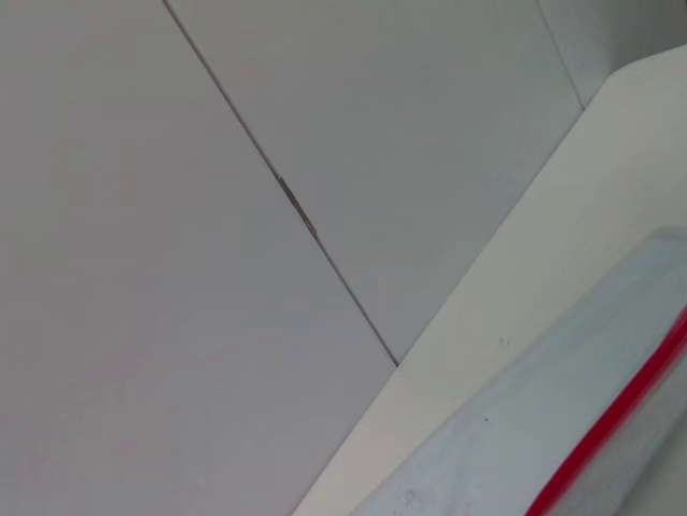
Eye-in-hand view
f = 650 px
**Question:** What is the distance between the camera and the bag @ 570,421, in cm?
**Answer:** 33.9 cm

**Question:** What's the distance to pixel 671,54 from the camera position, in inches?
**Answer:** 27.6 in

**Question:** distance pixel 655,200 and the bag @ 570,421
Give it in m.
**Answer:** 0.214 m

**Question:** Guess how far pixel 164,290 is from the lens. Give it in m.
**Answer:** 0.353 m

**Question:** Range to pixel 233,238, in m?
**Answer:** 0.382 m

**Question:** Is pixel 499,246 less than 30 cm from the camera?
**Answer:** no

